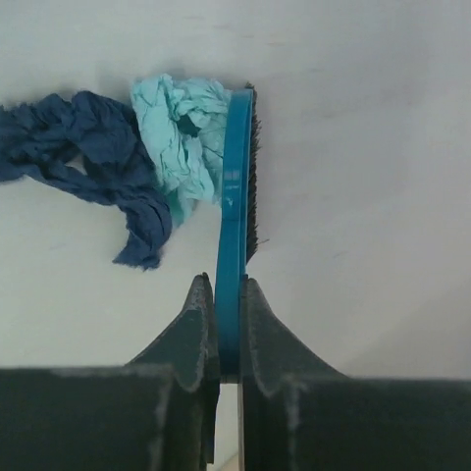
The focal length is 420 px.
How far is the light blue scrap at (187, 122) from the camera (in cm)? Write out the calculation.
Physical size ≈ 5.8 cm
Opposite edges: (176, 80), (210, 201)
Size in pixels = √((210 − 176)² + (201 − 80)²) = 126 px
Depth = focal length × physical size ÷ size in pixels = 420 × 5.8 ÷ 126 = 19.3 cm
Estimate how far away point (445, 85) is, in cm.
29.2
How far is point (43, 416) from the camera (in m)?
0.032
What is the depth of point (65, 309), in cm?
22.7
